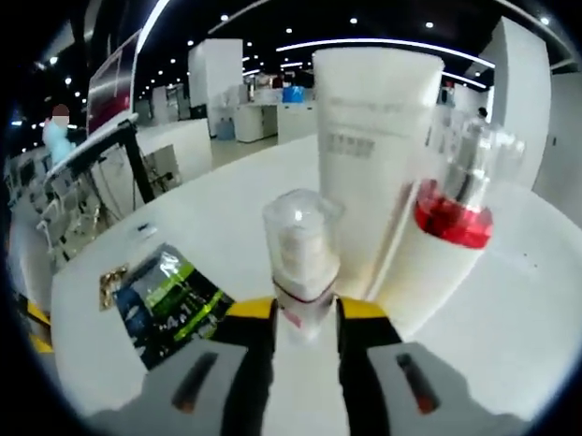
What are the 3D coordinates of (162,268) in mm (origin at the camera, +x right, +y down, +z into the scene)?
(-157, 62, 195)

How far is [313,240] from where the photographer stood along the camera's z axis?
0.235 ft

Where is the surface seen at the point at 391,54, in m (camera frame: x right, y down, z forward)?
(0.039, -0.065, 0.050)

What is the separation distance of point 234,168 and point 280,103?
2.579 metres

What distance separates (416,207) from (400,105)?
0.138ft

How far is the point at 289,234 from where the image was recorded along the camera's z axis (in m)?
0.071

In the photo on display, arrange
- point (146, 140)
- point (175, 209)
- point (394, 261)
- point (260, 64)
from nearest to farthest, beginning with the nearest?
point (394, 261) → point (175, 209) → point (146, 140) → point (260, 64)

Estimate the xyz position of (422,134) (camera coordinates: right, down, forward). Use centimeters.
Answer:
(5.0, -3.2, 5.8)

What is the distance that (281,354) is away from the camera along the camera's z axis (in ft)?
0.421

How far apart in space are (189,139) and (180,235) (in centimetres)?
169.2

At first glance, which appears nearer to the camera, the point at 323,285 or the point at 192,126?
the point at 323,285

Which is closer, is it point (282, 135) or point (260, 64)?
point (282, 135)

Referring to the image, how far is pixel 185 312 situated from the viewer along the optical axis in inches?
5.99

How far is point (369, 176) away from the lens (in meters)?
0.078

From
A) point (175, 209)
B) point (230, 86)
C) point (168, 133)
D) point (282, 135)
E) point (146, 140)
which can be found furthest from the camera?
point (230, 86)

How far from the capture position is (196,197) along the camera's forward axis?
336mm

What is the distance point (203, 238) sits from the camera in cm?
24.6

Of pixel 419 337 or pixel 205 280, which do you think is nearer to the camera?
pixel 419 337

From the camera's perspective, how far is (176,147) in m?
1.487

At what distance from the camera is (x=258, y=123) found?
3.346 meters

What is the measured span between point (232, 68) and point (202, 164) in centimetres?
324.7

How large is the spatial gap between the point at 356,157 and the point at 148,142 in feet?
6.015
